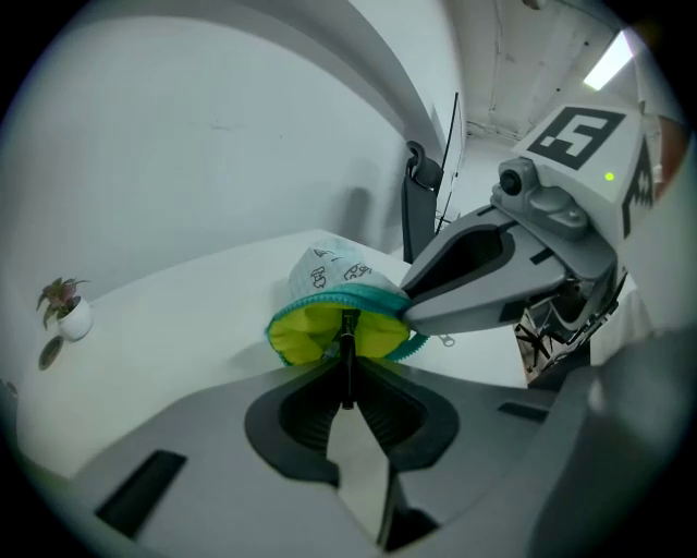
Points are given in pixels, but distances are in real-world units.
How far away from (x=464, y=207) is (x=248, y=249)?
157.06 inches

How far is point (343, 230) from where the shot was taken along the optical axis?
82.4cm

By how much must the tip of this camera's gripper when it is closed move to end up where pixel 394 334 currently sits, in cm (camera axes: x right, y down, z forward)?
(2.9, -0.7, 1.4)

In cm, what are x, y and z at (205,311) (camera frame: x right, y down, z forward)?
(-19.1, 4.7, 17.7)

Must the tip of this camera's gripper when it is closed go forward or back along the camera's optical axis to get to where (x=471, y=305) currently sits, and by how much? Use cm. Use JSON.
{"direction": "back", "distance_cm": 3.7}

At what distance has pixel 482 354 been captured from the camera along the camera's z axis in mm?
181

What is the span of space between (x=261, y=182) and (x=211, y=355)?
1.503 ft

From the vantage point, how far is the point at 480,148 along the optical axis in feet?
8.918

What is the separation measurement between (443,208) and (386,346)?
2.366 meters

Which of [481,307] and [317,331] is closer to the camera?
[481,307]

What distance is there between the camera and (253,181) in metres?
0.383

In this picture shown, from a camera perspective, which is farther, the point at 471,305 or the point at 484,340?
the point at 484,340

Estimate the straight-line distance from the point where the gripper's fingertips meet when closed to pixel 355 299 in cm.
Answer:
3.8

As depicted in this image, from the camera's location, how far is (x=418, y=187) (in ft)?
2.051

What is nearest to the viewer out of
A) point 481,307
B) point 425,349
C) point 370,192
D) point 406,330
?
point 481,307

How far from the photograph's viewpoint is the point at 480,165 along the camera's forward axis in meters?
2.777

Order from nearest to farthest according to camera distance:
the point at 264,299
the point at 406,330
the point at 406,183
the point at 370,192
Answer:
the point at 406,330
the point at 264,299
the point at 406,183
the point at 370,192

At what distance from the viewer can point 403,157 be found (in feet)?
3.323

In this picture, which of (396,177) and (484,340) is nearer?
(484,340)

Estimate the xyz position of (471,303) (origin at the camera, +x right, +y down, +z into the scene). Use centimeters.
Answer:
(6.4, 1.4, 7.3)

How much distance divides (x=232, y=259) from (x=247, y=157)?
0.284 meters

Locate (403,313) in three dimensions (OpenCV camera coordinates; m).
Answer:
(0.039, 0.026, 0.109)

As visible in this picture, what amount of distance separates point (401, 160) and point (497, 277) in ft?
4.250

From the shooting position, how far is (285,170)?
44.6 cm

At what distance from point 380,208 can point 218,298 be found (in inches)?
41.78

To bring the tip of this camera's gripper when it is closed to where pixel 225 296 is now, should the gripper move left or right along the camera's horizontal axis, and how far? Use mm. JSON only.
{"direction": "left", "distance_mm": 188}

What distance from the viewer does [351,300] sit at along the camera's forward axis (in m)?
0.114
